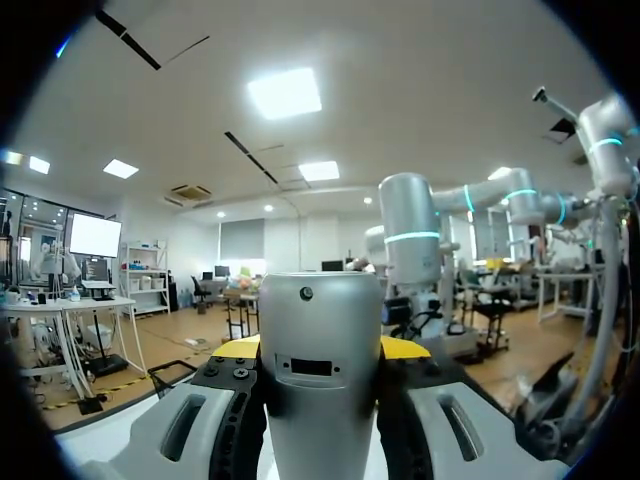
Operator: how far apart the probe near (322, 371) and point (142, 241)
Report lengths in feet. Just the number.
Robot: 17
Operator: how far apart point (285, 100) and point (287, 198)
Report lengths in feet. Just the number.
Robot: 9
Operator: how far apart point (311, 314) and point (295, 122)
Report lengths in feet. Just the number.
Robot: 8
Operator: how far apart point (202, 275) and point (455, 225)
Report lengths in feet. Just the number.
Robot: 22
